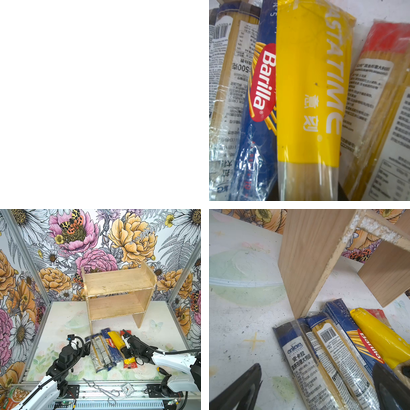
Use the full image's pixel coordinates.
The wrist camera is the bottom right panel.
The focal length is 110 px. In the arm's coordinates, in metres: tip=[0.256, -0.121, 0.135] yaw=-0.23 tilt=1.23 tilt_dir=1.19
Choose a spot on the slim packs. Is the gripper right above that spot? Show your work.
Slim packs: pixel (305, 365)
Going straight down, the gripper lands at: (284, 392)
Gap right in the picture: about 0.022 m
Gap up in the picture: about 0.031 m
Picture right, in the arm's axes = (cos(yaw), sin(yaw)) = (cos(-0.23), sin(-0.23)) = (0.974, -0.228)
Picture up, in the arm's axes = (-sin(yaw), cos(yaw)) = (0.228, 0.974)
Move = gap right * picture right + gap up * picture up = 0.022 * (0.974, -0.228) + 0.031 * (0.228, 0.974) = (0.028, 0.025) m
Goal = tip + move = (0.256, -0.121) + (0.028, 0.025) = (0.284, -0.096) m
Length of the move = sqrt(0.028^2 + 0.025^2) = 0.038 m
Lined up (within 0.02 m)? 0.038 >= 0.02, so no
